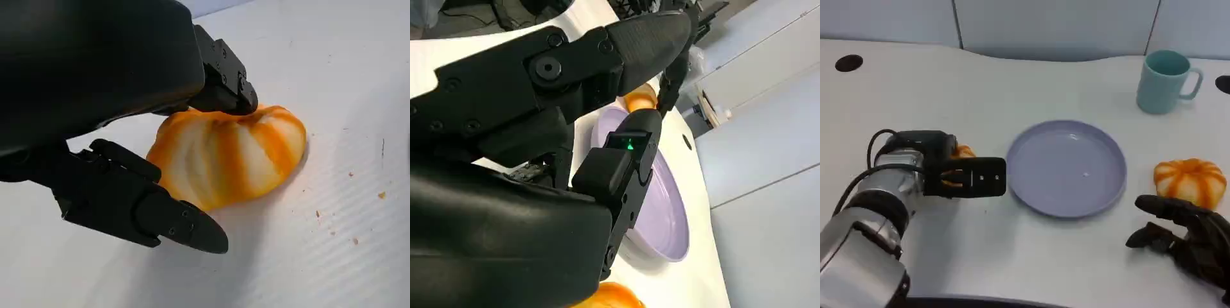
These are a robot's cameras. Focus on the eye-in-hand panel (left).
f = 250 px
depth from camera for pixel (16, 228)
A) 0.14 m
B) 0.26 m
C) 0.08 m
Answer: B
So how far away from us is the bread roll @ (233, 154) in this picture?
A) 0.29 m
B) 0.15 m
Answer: B
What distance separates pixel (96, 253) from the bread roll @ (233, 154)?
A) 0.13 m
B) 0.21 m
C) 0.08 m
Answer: A
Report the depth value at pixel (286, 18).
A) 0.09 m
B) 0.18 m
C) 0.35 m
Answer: C
